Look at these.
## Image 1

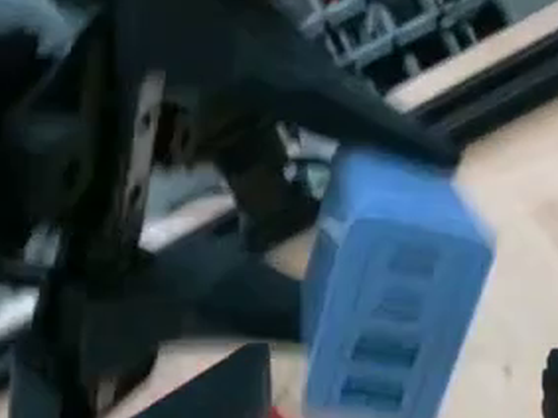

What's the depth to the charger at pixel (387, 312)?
Approximately 4.5 inches
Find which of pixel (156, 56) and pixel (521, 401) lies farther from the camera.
Pixel (521, 401)
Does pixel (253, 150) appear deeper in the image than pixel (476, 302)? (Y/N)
Y
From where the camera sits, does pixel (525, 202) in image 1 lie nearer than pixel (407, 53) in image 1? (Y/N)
Y
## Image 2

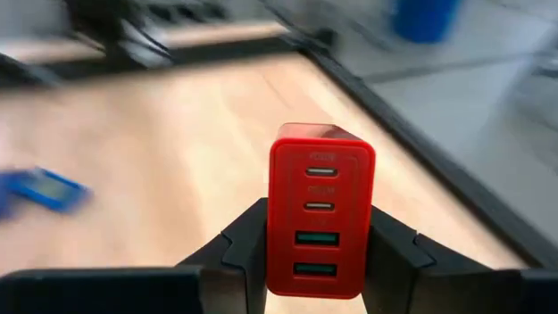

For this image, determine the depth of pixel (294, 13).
Approximately 123.4 inches
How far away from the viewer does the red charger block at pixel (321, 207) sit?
Approximately 3.0 inches
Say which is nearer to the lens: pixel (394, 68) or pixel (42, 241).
Pixel (42, 241)
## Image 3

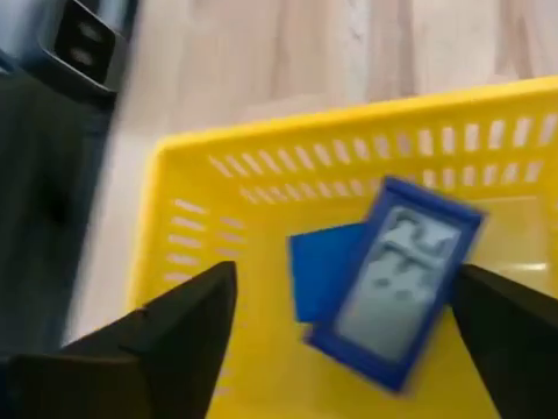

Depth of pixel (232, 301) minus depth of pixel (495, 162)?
Approximately -1.1 inches
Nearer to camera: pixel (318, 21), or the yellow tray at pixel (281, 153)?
The yellow tray at pixel (281, 153)
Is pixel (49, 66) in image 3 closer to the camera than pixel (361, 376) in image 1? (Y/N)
N
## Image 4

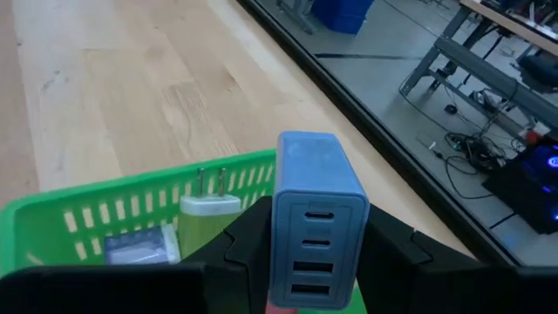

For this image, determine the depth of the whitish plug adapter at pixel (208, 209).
Approximately 6.0 inches
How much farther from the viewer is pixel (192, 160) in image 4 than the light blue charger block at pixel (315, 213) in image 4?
Approximately 6.0 inches
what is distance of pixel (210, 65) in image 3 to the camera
Approximately 9.1 inches
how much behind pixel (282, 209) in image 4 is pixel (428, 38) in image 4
Approximately 145.2 inches
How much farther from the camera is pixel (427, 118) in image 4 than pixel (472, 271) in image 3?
85.5 inches
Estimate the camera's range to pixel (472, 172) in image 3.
Approximately 5.3 inches
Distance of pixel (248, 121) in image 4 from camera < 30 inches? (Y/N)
Y
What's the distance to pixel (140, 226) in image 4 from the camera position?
Approximately 6.2 inches
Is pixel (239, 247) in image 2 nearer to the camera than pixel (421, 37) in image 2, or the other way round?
Pixel (239, 247) in image 2
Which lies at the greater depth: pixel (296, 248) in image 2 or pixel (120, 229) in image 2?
Pixel (120, 229) in image 2
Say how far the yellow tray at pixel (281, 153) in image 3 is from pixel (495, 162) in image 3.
Approximately 3.0 inches
